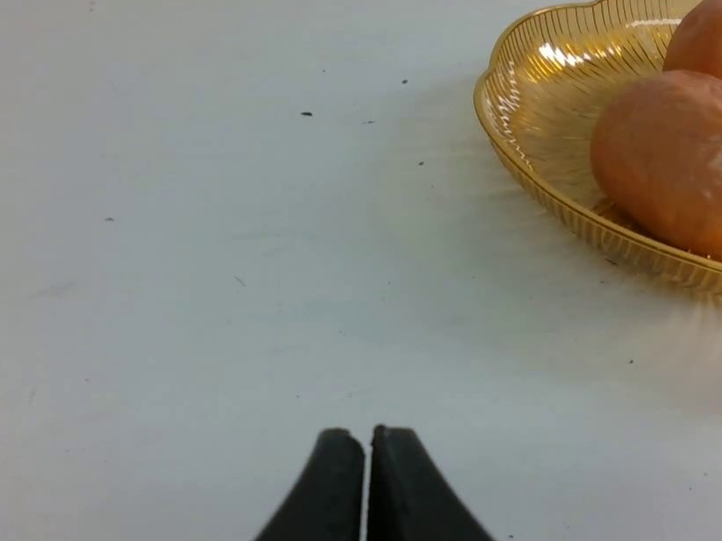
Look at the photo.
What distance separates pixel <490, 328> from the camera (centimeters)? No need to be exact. 31 centimeters.
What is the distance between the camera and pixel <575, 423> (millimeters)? It's about 273 millimeters away.
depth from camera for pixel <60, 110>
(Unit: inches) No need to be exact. 17 inches.
